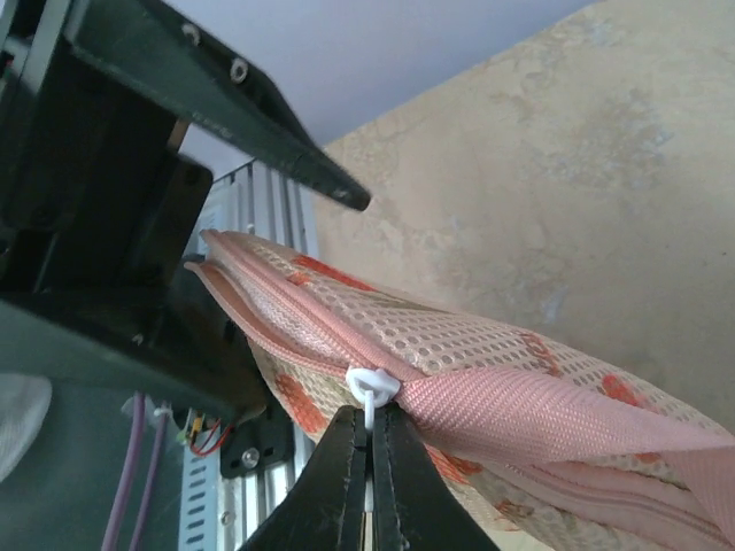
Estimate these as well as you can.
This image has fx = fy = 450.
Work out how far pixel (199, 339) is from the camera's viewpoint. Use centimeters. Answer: Around 14.3 cm
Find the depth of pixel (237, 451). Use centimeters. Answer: Around 38.5 cm
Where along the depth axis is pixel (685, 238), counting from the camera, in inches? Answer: Around 12.7 in
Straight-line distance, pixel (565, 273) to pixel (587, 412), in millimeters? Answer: Around 289 mm
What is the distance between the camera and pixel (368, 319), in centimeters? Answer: Around 9.8 cm
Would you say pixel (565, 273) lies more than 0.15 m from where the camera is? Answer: Yes
